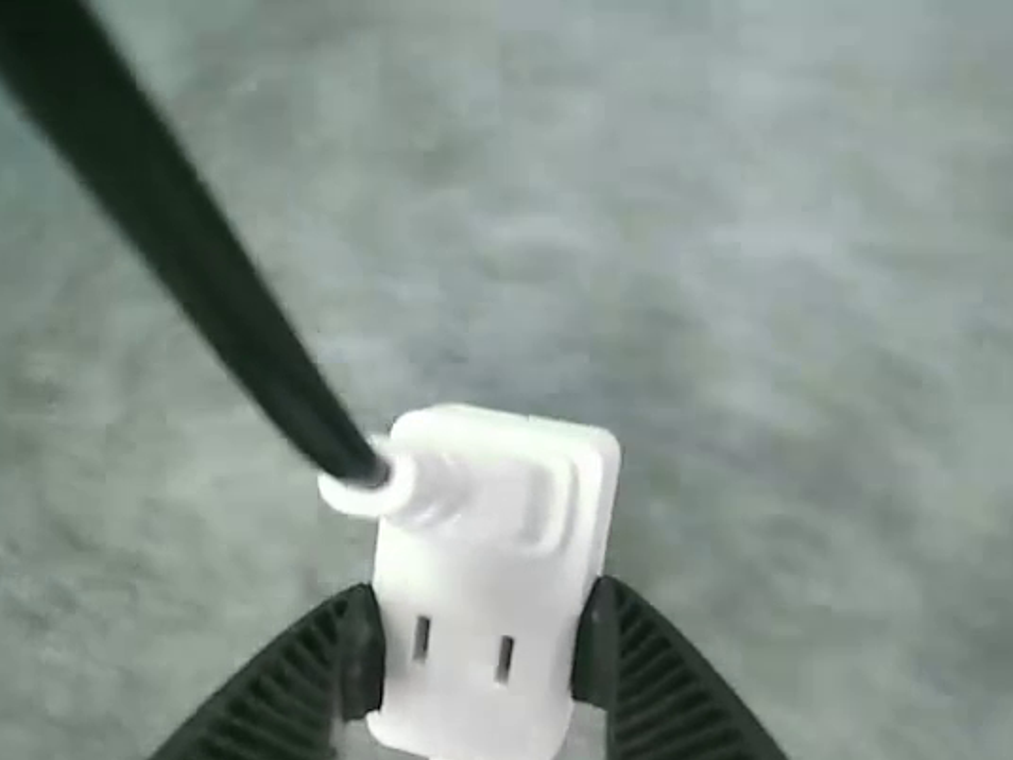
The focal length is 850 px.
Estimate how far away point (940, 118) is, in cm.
13.1
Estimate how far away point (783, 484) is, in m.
0.146
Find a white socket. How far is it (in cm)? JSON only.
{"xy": [490, 549], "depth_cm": 12.0}
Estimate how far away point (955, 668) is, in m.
0.156
